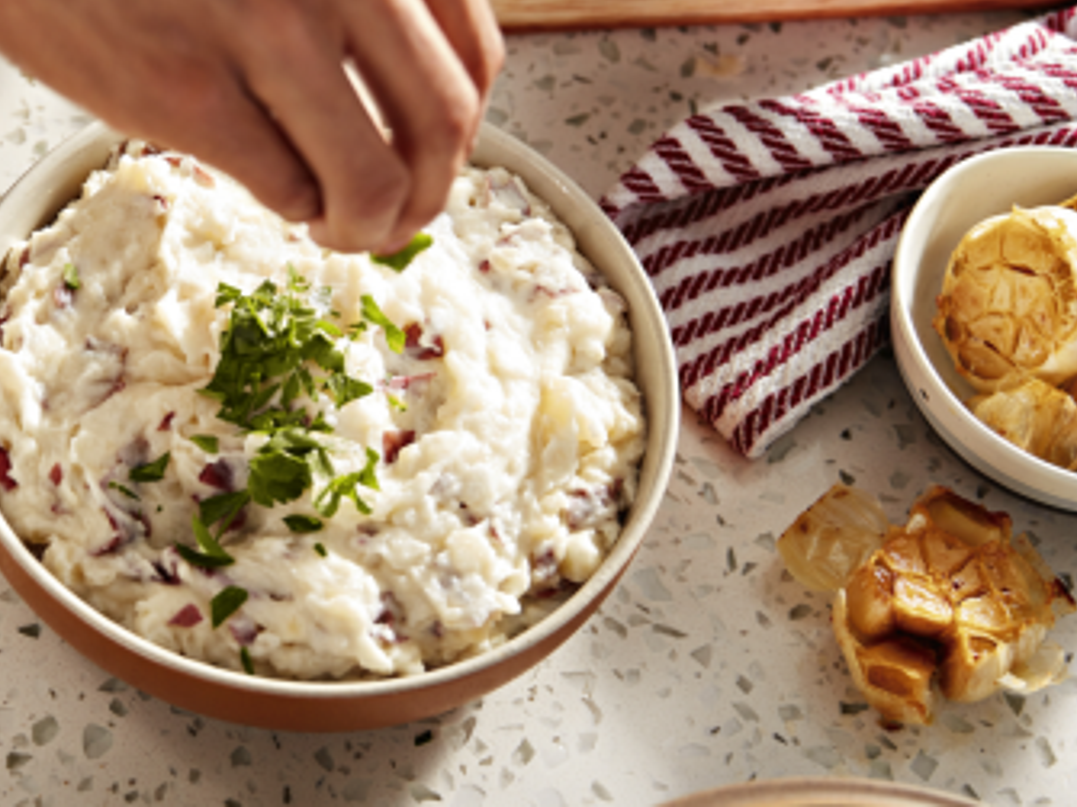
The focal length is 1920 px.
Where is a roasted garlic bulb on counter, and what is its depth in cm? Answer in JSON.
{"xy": [930, 599], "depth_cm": 55.1}
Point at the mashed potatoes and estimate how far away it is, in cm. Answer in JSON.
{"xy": [425, 409], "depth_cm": 52.8}
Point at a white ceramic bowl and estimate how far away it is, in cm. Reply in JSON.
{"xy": [284, 692], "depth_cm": 47.2}
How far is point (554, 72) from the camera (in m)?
0.69
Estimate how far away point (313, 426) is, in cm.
50.3
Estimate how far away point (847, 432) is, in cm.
62.1
